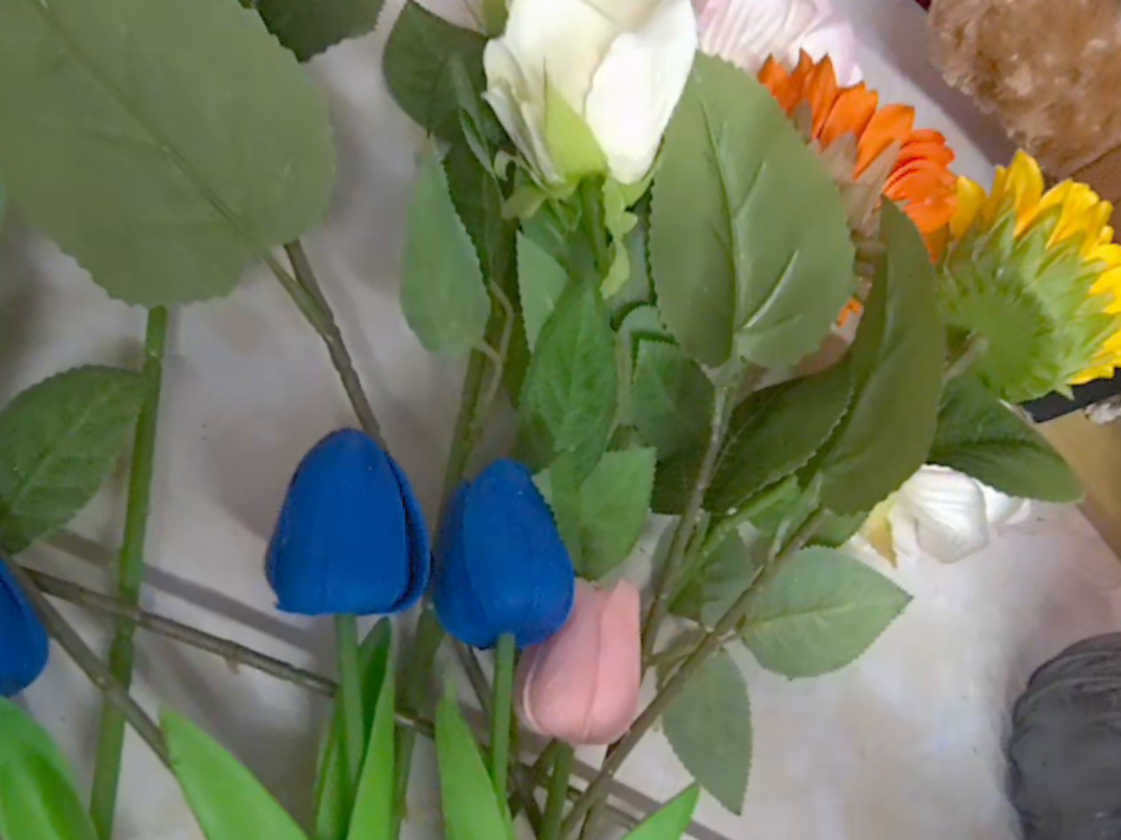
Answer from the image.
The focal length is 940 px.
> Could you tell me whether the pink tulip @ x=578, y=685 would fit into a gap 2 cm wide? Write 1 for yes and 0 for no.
0
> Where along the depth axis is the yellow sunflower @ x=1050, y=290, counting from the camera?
31.0 cm
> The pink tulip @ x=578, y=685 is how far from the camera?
24.0 cm
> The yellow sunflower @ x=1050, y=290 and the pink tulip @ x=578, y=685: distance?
20.6 cm
